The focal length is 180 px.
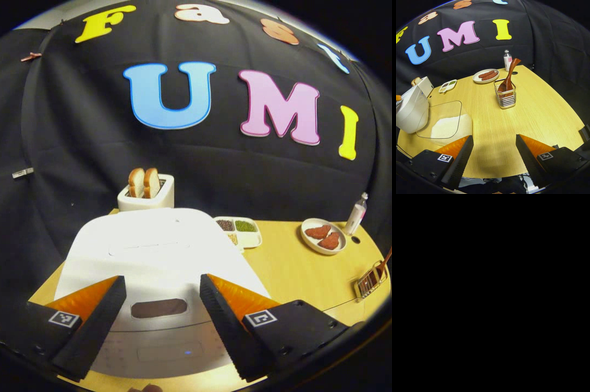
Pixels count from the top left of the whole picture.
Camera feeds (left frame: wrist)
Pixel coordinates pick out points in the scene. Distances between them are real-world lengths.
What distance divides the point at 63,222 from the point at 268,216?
945 millimetres

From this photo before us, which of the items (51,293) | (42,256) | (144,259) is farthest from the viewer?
(42,256)

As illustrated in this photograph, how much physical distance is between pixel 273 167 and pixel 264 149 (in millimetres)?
82

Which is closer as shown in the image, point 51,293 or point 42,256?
point 51,293

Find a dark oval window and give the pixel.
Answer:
[158,308]

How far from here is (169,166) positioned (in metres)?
0.62

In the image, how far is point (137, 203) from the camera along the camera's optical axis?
43.9 cm

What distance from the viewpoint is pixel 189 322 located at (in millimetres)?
126

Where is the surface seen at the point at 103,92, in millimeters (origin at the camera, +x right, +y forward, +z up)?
(-314, 477, 450)

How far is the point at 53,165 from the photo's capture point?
0.55m

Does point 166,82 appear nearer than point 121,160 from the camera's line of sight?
Yes

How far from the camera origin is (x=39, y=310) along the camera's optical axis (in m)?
0.04

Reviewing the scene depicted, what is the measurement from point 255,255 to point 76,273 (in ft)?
1.51

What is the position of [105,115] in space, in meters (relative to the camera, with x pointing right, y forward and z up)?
(-0.317, 0.518, 0.350)

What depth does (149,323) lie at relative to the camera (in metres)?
0.12

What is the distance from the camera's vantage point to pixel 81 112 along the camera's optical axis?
0.49 metres

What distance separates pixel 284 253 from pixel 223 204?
0.31 metres

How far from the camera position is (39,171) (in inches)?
20.74
